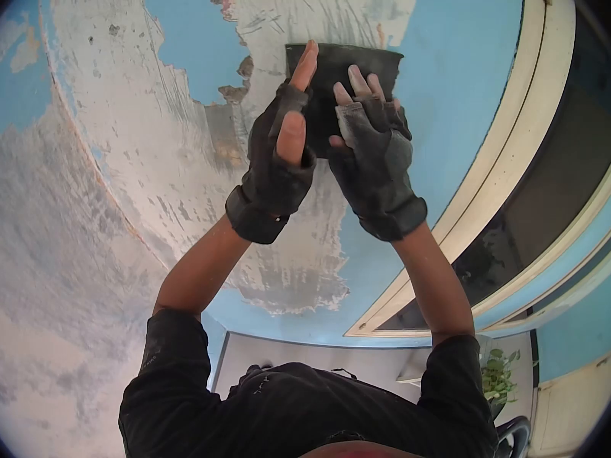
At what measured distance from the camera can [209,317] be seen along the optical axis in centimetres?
117.3

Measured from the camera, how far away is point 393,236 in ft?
0.853

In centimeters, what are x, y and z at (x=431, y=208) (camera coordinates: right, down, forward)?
(21.8, -3.4, 36.4)

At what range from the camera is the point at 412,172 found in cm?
31.4

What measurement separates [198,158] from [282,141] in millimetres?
230

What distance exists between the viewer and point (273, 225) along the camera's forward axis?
0.849ft

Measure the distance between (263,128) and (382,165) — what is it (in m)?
0.117

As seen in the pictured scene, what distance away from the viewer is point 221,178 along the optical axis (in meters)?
0.367

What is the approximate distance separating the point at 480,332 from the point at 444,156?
1.368 meters

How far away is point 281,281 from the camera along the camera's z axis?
0.659 m

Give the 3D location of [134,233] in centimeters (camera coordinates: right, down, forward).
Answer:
(-47.8, 1.5, 53.0)

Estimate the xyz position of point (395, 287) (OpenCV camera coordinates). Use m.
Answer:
(0.269, 0.174, 0.653)

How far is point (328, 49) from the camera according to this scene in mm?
193

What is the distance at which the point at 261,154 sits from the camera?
0.193 m

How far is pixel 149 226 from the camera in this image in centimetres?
51.0
